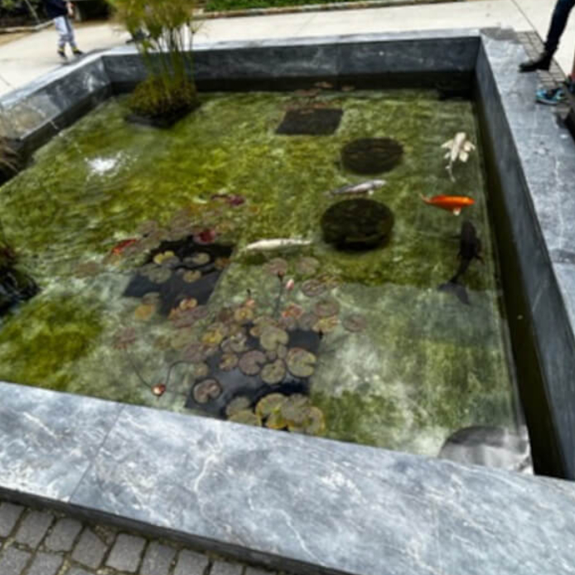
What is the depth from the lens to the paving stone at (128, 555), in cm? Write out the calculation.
Opposite edges: (132, 535), (119, 571)
True size across the line of sight ≈ 12.7 cm
Size in pixels = √((132 - 119)² + (571 - 535)²) = 38 px
Focal length ≈ 460 px
Distance from the camera = focal length × true size / size in pixels = 460 × 12.7 / 38 = 153.7 cm
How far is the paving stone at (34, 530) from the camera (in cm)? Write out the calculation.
Opposite edges: (43, 511), (31, 547)
True size across the line of sight ≈ 13.8 cm
Size in pixels = √((43 - 31)² + (547 - 511)²) = 38 px
Distance from the camera = focal length × true size / size in pixels = 460 × 13.8 / 38 = 167.1 cm
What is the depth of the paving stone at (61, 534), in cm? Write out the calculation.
Opposite edges: (71, 518), (54, 551)
True size across the line of sight ≈ 12.9 cm
Size in pixels = √((71 - 54)² + (551 - 518)²) = 37 px
Distance from the camera = focal length × true size / size in pixels = 460 × 12.9 / 37 = 160.4 cm
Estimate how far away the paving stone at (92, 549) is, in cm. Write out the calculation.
Opposite edges: (99, 526), (81, 564)
True size across the line of sight ≈ 14.3 cm
Size in pixels = √((99 - 81)² + (564 - 526)²) = 42 px
Distance from the camera = focal length × true size / size in pixels = 460 × 14.3 / 42 = 156.6 cm
